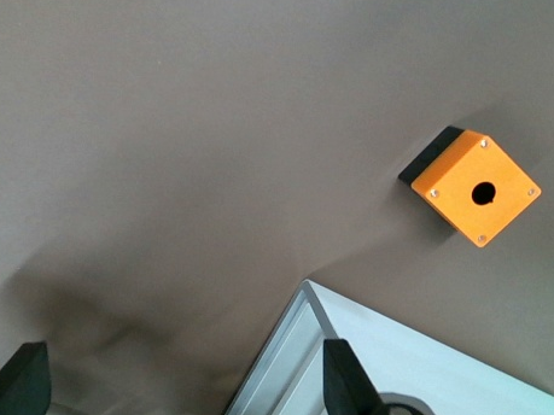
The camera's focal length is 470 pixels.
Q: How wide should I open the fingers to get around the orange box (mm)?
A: approx. 99 mm
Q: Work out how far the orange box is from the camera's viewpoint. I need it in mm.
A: approx. 401 mm
